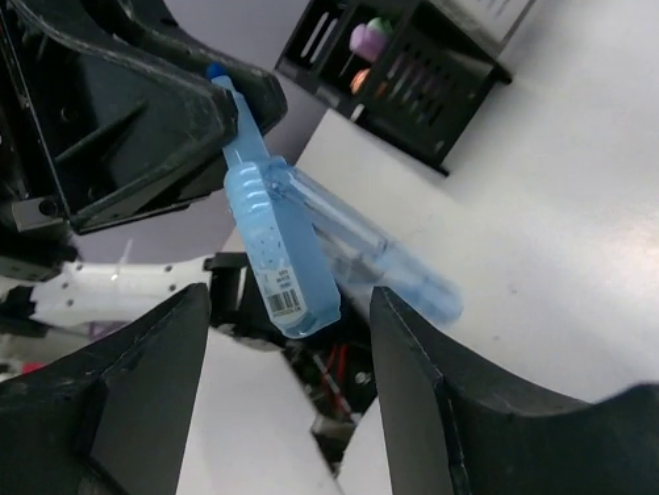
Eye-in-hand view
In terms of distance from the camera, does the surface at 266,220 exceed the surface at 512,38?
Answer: No.
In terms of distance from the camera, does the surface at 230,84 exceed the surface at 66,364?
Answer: Yes.
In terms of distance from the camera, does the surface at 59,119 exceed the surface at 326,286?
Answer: Yes.
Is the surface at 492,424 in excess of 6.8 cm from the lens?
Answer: No.
